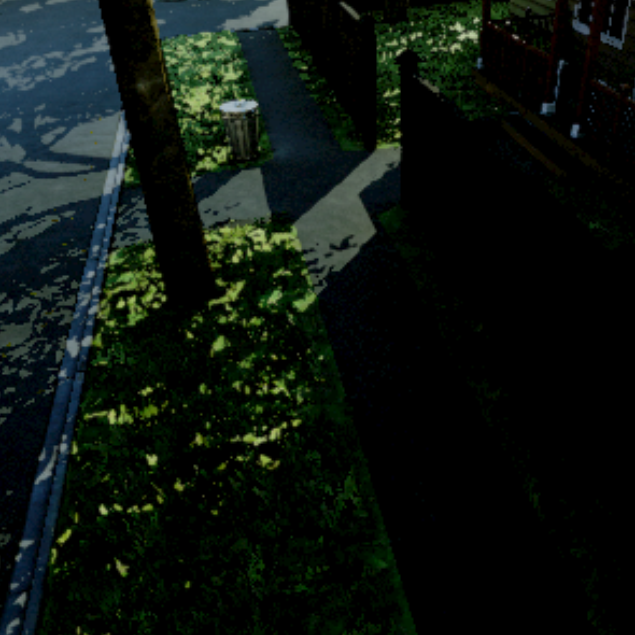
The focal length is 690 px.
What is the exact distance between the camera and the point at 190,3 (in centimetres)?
2707

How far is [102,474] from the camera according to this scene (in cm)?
651

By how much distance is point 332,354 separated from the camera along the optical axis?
765cm

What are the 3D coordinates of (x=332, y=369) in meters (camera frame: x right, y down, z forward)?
(0.17, 0.57, 7.43)

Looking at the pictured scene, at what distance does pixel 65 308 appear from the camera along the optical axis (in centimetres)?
907

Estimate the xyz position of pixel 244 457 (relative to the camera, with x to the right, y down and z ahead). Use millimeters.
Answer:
(-659, 1273, 6203)

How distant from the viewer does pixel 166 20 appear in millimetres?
24500

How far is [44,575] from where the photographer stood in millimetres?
5576

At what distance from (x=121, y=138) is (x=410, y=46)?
7844 millimetres

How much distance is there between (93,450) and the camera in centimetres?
680

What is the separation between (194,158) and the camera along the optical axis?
1291cm

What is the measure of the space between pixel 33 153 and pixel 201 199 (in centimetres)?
475

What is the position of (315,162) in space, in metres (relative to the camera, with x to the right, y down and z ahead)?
(-0.03, -2.74, 12.36)

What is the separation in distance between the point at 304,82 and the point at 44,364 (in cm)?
1097

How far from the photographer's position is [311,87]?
643 inches
